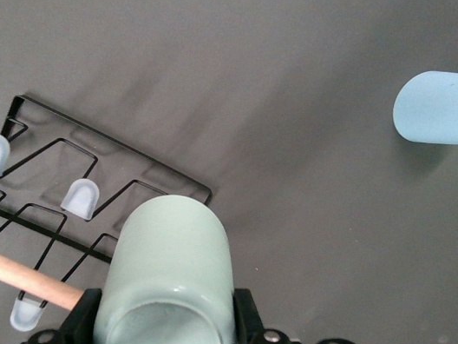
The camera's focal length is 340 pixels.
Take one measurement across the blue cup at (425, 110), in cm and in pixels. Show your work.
Physical size: about 7.4 cm
Edges: (425, 72), (425, 142)
Apparent size = 142 - 72 = 70 px
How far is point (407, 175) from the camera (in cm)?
38.9
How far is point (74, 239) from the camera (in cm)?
38.5
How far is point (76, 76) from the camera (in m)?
0.336
